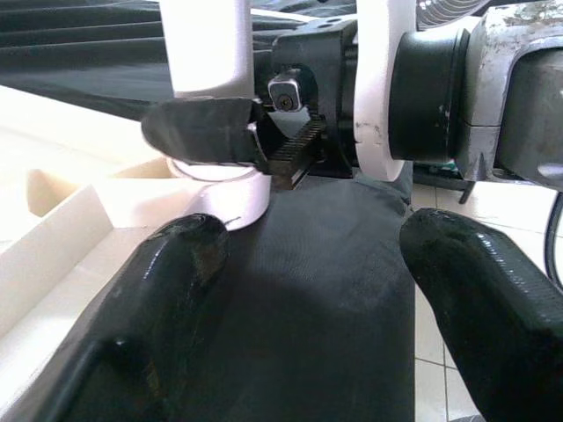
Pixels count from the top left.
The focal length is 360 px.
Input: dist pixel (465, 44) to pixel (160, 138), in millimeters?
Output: 103 millimeters
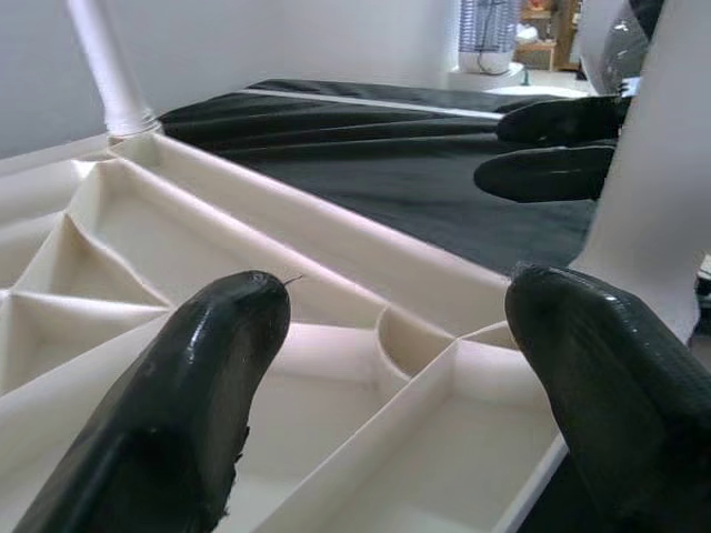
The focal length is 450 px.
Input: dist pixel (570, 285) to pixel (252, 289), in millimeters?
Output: 57 millimeters
